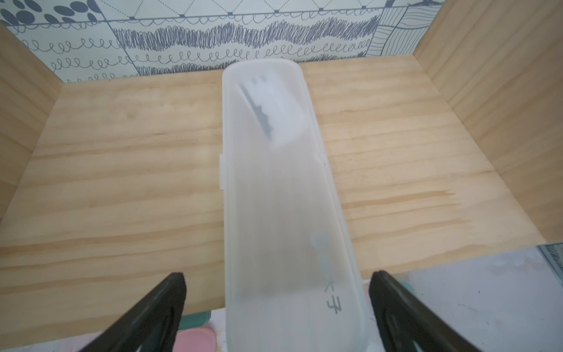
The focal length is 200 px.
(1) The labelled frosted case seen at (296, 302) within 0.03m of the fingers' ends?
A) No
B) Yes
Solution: B
